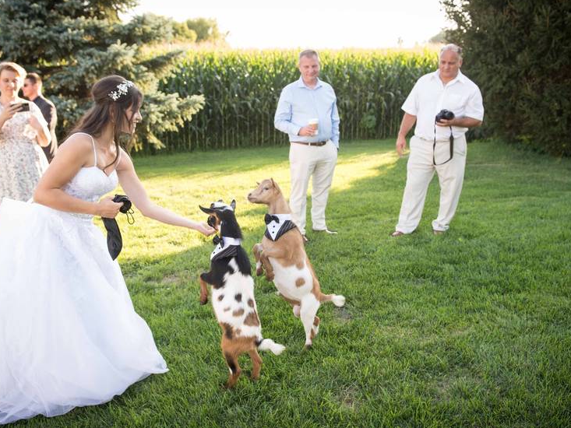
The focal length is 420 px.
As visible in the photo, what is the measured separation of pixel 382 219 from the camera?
745 cm

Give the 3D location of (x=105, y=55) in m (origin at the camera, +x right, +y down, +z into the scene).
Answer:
(-4.59, -4.03, 10.71)

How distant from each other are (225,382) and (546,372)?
96.9 inches

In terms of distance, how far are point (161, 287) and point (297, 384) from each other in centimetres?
249

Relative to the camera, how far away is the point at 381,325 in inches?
157

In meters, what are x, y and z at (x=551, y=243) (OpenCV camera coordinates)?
(3.65, 0.42, 5.87)

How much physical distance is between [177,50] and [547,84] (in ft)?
34.6

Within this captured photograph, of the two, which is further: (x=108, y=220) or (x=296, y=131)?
(x=296, y=131)

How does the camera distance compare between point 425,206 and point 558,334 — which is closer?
point 558,334

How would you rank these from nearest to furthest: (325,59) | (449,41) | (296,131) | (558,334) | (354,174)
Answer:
1. (558,334)
2. (296,131)
3. (354,174)
4. (449,41)
5. (325,59)

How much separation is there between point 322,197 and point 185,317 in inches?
130

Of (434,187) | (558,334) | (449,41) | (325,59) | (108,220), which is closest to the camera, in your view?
(108,220)

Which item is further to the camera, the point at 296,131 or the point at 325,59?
the point at 325,59

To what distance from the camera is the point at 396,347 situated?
11.9 feet

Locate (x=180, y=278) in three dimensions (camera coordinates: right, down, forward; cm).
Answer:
(-134, 82, 530)

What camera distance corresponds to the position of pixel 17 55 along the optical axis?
10.5 m

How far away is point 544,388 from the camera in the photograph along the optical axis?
305cm

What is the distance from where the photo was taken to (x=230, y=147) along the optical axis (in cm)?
1718

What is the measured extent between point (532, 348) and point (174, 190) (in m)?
8.19

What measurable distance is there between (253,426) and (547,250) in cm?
473

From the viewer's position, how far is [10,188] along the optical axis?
6133 mm

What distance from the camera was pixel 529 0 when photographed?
38.0 ft

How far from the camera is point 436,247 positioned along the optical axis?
5.98 meters
